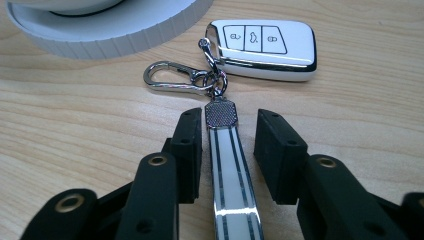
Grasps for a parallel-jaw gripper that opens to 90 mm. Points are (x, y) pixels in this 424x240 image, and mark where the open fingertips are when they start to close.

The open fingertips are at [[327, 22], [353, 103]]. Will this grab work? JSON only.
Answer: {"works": false, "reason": "misses"}

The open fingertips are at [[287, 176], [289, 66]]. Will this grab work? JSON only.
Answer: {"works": false, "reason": "finger_hits_object"}

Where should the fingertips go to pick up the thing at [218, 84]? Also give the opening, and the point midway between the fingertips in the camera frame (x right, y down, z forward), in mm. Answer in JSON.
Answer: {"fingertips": [[254, 18], [259, 105]], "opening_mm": 74, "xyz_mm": [28, -40, 138]}

